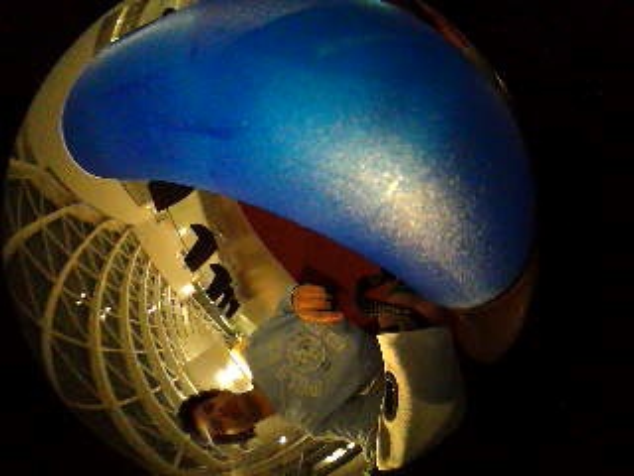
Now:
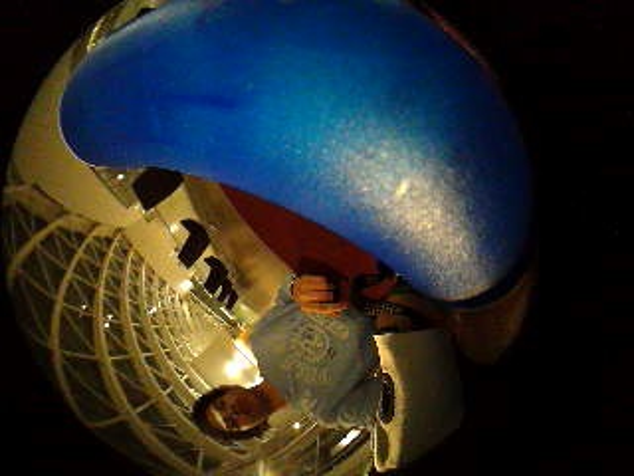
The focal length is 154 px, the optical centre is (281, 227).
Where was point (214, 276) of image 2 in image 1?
[218, 283]
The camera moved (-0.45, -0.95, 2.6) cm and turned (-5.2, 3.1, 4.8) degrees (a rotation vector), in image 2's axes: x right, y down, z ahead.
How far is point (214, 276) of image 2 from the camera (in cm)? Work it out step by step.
Same point in image 1: (218, 283)
Lens distortion: small
Without the rotation = (218, 283) rotated by (5.2, -3.1, -4.8) degrees = (214, 274)
Disparity in y = 274 - 276 = -2 px, too small to triangulate
Depth by eye ~ 364.4 cm
